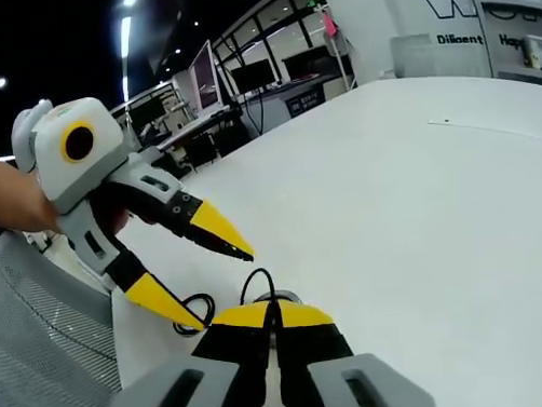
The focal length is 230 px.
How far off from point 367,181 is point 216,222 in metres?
0.193

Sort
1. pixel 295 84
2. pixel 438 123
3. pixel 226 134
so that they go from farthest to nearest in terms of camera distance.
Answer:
pixel 226 134, pixel 295 84, pixel 438 123

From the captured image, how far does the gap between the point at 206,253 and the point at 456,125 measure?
441 mm

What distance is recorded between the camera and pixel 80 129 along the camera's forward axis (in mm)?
103

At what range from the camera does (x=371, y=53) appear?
186.0 cm

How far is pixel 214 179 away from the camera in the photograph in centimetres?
47.7

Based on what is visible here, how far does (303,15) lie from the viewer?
2.764m

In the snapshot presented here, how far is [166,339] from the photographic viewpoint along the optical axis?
16.5 centimetres

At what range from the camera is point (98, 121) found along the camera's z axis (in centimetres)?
11.5

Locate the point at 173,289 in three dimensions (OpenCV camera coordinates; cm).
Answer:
(-10.6, 9.6, 22.2)

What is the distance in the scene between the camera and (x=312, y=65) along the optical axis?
87.17 inches

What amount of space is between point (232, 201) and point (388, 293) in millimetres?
267

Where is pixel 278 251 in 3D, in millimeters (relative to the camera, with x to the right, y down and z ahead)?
(7, 47, 220)

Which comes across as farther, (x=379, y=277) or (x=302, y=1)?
(x=302, y=1)

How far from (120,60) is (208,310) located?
183.36 inches

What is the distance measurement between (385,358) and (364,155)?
0.281 m

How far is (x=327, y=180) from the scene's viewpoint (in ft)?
0.977

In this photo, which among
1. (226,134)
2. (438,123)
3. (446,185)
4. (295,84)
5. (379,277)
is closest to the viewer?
(379,277)

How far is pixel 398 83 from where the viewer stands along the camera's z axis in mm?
689

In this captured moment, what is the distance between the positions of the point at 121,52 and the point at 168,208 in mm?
4043

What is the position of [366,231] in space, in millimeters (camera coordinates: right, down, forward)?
(87, 26, 195)

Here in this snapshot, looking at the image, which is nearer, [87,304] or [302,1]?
[87,304]

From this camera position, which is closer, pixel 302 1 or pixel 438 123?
pixel 438 123
